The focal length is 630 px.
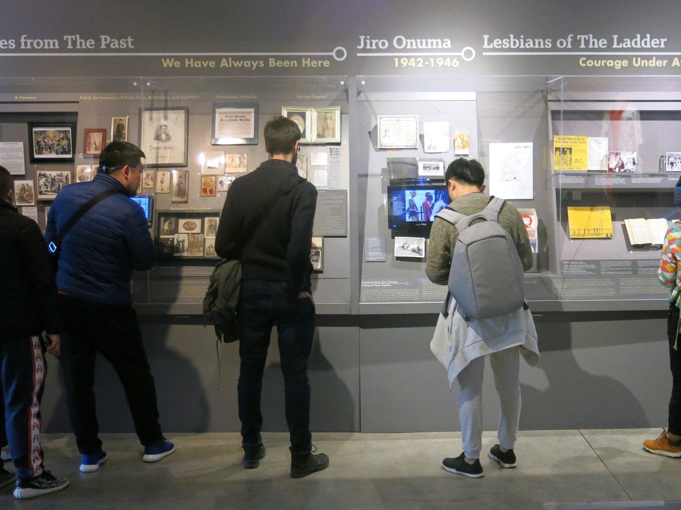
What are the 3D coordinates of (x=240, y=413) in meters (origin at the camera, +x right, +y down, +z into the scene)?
(-0.54, 0.87, 3.51)

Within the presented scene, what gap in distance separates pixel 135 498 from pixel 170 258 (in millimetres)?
1486

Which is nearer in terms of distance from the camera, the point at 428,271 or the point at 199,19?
the point at 428,271

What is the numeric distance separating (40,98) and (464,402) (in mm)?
3337

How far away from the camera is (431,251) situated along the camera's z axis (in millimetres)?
3181

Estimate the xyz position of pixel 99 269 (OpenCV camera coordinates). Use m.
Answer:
(-1.26, 0.08, 3.44)

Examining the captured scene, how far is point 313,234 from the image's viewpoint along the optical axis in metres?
4.06

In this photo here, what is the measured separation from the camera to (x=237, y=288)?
132 inches

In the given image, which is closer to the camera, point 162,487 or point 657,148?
point 162,487

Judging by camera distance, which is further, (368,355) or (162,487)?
(368,355)

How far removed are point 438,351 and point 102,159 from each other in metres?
2.08

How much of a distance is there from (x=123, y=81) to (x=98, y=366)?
6.02 feet

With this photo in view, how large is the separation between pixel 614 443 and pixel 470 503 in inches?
48.2

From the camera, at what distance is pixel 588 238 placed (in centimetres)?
406

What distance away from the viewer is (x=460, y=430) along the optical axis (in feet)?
12.9

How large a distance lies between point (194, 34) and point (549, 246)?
286 cm

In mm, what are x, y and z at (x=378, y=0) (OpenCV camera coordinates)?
(269, -1800, 4465)

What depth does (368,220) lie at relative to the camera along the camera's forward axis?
13.3ft

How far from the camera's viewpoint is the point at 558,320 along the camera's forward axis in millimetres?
3923

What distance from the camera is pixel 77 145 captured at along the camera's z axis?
4.30 m

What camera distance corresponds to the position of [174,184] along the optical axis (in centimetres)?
415
